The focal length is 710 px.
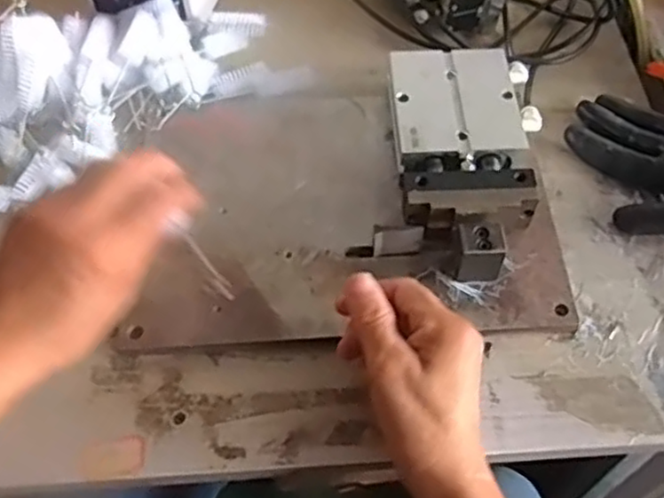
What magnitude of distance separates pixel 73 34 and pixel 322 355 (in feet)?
1.143

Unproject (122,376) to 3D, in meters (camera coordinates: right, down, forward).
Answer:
(-0.139, 0.085, 0.483)

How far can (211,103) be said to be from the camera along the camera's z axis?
608mm

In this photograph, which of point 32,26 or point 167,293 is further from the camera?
point 32,26

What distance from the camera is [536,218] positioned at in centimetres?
53.6

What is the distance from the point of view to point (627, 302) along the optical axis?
1.664 ft

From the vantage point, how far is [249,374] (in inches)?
18.97

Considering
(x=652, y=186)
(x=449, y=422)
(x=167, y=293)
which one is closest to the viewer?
(x=449, y=422)

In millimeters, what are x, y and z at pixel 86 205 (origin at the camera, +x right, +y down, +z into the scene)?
(-136, -24, 403)

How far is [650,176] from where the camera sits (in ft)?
1.813

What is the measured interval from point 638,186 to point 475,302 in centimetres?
18.4

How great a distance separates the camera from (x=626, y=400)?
0.464m

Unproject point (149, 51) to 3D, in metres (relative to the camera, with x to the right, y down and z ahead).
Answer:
(-0.154, -0.168, 0.611)

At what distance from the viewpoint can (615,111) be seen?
0.585 metres

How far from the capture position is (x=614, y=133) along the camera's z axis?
1.909ft

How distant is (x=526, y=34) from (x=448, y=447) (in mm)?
446

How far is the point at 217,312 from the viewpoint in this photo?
0.498 metres

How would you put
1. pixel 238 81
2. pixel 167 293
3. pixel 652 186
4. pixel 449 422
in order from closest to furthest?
pixel 449 422
pixel 167 293
pixel 652 186
pixel 238 81

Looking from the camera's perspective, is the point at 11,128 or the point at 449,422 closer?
the point at 449,422

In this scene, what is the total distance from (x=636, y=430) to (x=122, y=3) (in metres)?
0.553

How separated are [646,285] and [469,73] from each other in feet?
0.714

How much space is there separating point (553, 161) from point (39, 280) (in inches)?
15.83

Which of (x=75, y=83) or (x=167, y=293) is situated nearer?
(x=167, y=293)
